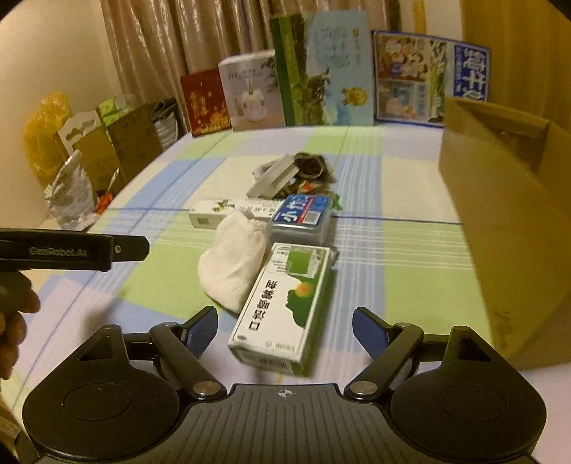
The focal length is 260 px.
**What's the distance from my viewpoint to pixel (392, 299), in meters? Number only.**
0.226

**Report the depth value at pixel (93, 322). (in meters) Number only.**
0.244

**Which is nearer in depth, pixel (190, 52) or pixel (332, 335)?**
pixel (332, 335)

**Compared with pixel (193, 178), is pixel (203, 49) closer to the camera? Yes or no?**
no

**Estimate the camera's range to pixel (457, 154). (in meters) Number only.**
0.278

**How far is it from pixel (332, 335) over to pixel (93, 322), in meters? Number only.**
0.264

